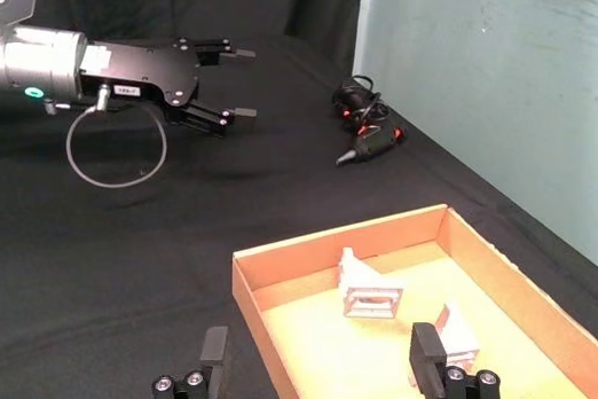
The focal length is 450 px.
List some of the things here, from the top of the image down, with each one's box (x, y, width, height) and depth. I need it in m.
black electric screwdriver: [332, 76, 74, 90], 0.548 m
white plastic part: [339, 248, 64, 71], 0.324 m
white plastic part: [408, 302, 72, 83], 0.290 m

